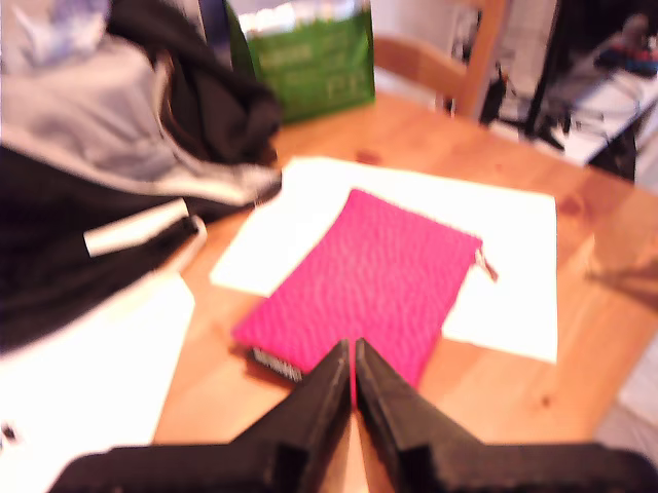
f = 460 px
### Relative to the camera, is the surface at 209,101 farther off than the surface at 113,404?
yes

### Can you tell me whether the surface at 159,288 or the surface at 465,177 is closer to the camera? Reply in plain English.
The surface at 159,288 is closest.

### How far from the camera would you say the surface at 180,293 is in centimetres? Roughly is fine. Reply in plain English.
I'd estimate 41 cm.

